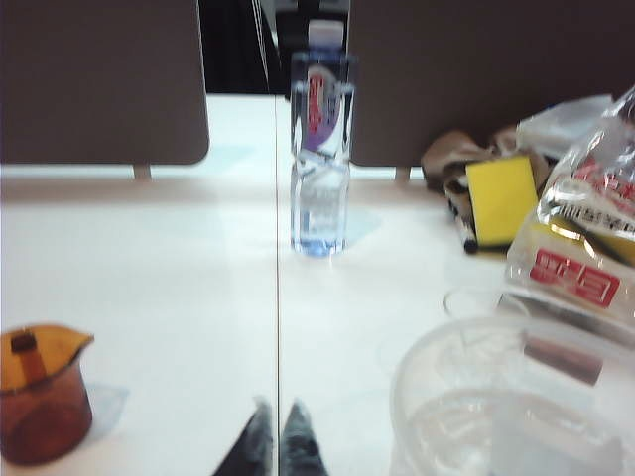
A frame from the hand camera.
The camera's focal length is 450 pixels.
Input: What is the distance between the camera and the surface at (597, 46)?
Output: 61.0 centimeters
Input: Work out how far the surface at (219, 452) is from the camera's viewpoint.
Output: 26.6 centimeters
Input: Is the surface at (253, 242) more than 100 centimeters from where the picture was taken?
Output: no
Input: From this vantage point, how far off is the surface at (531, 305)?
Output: 40.0 centimeters
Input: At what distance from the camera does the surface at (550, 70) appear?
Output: 62.5 centimeters
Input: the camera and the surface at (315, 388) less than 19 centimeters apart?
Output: no
